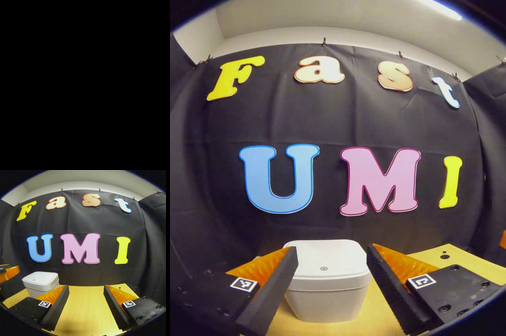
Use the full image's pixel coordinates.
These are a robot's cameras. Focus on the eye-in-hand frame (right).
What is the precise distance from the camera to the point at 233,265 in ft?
1.82

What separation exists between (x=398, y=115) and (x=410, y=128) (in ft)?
0.27

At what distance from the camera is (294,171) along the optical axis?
59.6cm

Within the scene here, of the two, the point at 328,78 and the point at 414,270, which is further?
the point at 328,78

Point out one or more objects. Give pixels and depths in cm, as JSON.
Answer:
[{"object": "bin", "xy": [328, 287], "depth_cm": 21.1}]

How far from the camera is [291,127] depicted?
23.60 inches

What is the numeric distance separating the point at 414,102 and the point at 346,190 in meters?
0.59

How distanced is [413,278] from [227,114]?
82.7 cm

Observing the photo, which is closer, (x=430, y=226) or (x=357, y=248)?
(x=357, y=248)

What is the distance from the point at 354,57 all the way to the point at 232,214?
108.7 centimetres

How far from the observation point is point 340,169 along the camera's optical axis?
0.62 m

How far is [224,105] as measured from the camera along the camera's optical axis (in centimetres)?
55.3

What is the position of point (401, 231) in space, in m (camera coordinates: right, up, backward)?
(0.310, -0.343, -0.662)

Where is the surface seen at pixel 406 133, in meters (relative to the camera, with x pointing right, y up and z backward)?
(0.302, 0.176, -0.640)

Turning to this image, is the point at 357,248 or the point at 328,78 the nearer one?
the point at 357,248

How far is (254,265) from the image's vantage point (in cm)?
8.3

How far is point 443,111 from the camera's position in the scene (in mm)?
656

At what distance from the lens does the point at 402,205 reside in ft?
2.10
